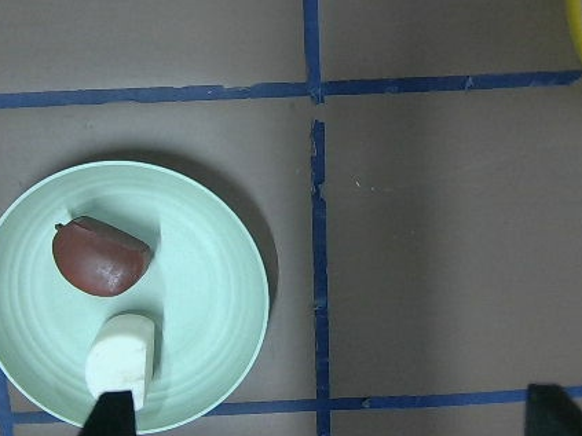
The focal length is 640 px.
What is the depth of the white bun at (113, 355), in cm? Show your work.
Physical size ≈ 4.4 cm
Opposite edges: (91, 348), (153, 368)
Size in the image = √((153 - 91)² + (368 - 348)²) = 65 px
Depth = focal length × physical size / size in the image = 640 × 4.4 / 65 = 43.3 cm
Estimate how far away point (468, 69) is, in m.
0.441
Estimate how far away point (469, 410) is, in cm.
49.0
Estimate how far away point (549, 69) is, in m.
0.441
